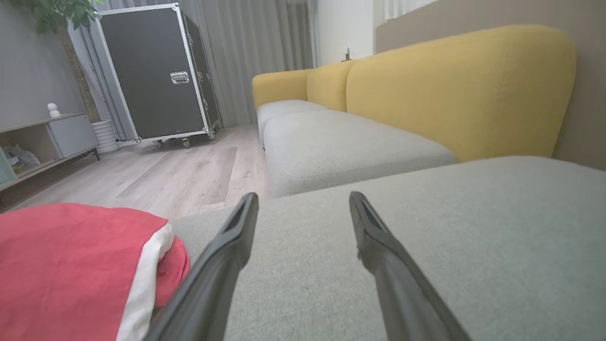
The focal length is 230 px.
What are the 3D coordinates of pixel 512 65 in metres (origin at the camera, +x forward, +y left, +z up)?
(0.599, -0.553, 0.279)

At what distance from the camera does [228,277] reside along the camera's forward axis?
70 millimetres

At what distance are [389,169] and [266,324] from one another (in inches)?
21.71

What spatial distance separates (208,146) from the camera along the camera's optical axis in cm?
243.2

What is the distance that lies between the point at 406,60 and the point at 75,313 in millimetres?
1172

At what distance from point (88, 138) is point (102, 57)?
135.1 centimetres

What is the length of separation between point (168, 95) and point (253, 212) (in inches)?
103.33

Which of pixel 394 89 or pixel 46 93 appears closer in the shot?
pixel 394 89

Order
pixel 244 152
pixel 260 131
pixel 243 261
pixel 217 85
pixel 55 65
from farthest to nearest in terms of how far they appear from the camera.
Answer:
pixel 217 85 > pixel 55 65 > pixel 244 152 > pixel 260 131 > pixel 243 261

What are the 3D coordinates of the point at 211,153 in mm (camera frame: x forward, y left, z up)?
(2203, 860, 163)

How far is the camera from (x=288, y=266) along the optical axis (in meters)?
0.255

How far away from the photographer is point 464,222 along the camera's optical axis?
0.964 feet

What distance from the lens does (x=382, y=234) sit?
0.248 feet

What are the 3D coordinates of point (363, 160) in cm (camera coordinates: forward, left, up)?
(66.5, -17.4, 2.7)

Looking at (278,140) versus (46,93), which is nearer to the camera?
(278,140)

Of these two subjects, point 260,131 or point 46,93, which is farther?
point 46,93

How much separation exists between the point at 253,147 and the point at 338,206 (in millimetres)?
1957

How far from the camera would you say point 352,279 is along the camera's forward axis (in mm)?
230

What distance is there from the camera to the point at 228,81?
3371mm

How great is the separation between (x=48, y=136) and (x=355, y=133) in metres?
2.465

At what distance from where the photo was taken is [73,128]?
2.035 m

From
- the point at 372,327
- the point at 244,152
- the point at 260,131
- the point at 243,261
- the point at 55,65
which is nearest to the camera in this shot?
the point at 243,261

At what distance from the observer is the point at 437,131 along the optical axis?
2.716 feet
